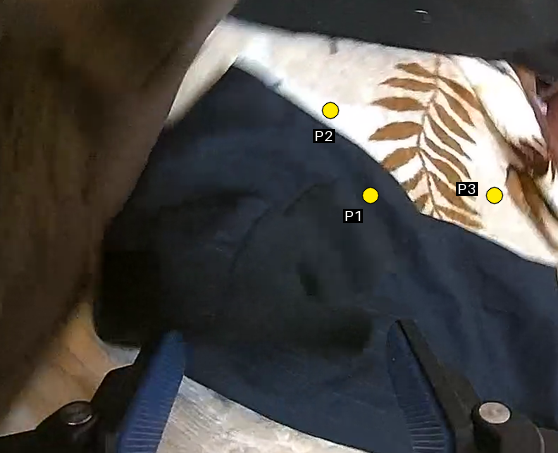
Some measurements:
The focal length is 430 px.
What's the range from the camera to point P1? 19.1 centimetres
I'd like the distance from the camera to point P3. 27.8 centimetres
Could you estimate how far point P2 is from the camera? 21.8 centimetres
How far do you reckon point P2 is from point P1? 5.5 centimetres
